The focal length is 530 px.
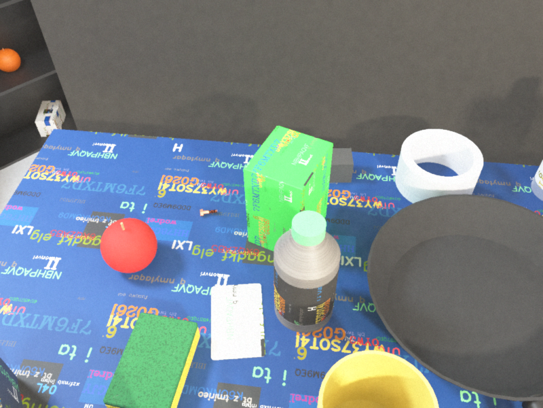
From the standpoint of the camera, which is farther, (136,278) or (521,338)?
(136,278)

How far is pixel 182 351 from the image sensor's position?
0.503 meters

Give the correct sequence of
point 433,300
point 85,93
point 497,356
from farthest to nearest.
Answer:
point 85,93 → point 433,300 → point 497,356

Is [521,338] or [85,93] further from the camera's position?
[85,93]

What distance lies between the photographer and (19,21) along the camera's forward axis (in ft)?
6.265

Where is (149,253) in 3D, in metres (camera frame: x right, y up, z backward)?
(-0.132, -0.054, -0.572)

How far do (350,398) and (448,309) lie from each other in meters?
0.148

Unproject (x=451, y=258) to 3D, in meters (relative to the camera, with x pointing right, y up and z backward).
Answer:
(0.203, -0.062, -0.598)

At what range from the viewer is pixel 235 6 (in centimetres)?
67.0

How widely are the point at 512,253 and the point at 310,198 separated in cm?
24.7

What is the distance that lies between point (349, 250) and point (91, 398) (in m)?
0.311

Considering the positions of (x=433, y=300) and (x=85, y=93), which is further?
(x=85, y=93)

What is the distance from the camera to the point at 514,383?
500mm

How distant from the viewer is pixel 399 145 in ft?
2.633

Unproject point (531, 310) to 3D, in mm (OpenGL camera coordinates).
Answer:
(272, -111, -553)

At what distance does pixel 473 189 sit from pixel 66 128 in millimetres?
1848

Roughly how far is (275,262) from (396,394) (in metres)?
0.155

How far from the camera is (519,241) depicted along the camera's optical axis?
60.1 centimetres

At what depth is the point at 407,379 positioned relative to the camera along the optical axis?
430 millimetres

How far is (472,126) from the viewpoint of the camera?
76.0 cm

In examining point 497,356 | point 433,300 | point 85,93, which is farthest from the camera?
point 85,93

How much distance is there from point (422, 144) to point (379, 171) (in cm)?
6.5

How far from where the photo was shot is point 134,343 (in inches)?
20.04
